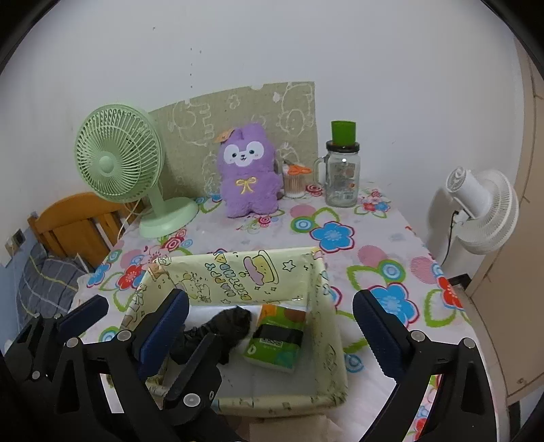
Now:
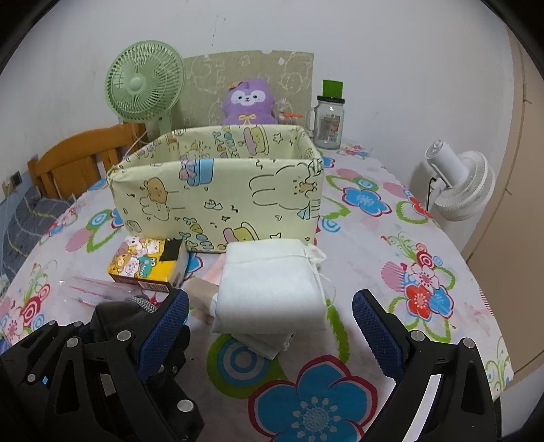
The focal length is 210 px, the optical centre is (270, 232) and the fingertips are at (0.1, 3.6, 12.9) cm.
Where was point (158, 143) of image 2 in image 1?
[143, 286]
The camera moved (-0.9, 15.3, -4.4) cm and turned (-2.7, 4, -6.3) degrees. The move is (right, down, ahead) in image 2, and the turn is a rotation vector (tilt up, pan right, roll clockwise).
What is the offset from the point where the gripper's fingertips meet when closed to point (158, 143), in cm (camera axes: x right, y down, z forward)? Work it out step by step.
In image 1: (143, 286)
Lens distortion: too large to triangulate
Estimated depth ≈ 22.6 cm
Right of the camera ≈ -14.5 cm
Down from the camera ≈ -11.6 cm
Offset = (right, down, depth) − fingertips = (-14.5, -11.6, 22.6) − (0.1, 3.6, 12.9) = (-14.6, -15.2, 9.7) cm
Between the fingers? no
